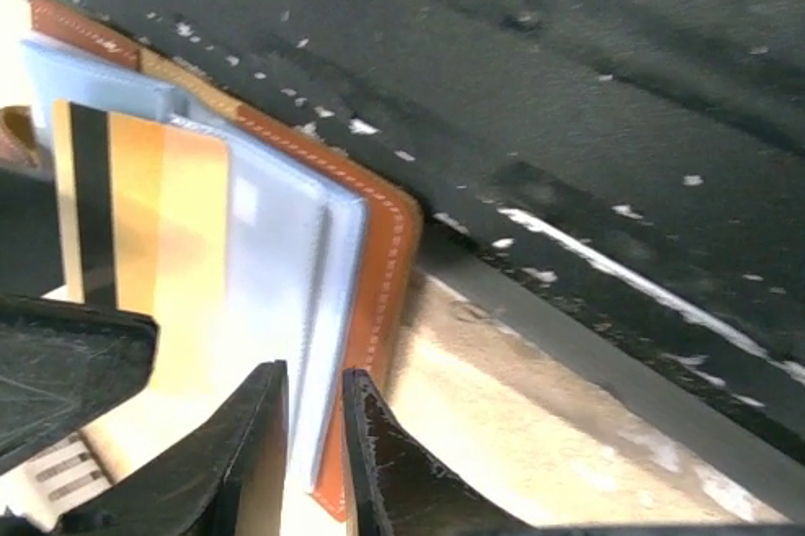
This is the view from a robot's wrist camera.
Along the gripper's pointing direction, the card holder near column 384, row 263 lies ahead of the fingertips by 2.0 cm.
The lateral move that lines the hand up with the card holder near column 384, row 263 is 1.5 cm to the right.
